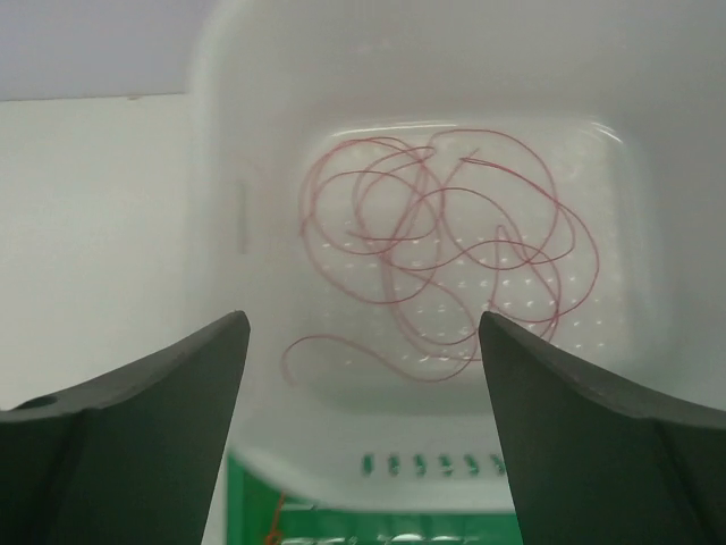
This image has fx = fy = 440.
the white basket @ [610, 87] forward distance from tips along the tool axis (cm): 25.2
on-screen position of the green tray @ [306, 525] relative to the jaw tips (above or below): below
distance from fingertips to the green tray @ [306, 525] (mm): 245
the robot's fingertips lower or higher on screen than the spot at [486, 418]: higher
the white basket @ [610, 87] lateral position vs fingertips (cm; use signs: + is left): -19.4
